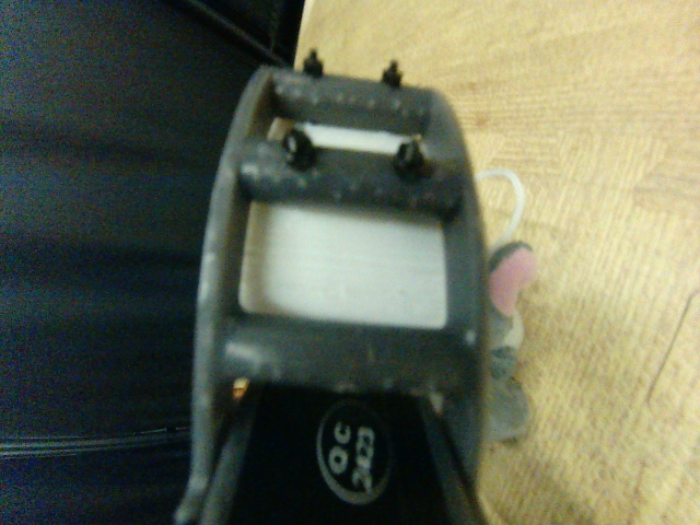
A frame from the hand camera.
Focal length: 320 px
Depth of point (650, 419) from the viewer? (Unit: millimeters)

That's 79 millimeters.

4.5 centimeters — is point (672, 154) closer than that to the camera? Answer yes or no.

no

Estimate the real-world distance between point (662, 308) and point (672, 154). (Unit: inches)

Somewhere around 1.8 inches.

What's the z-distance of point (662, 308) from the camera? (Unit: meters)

It's about 0.083 meters away.

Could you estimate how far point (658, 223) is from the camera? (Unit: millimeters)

Maybe 87 millimeters.

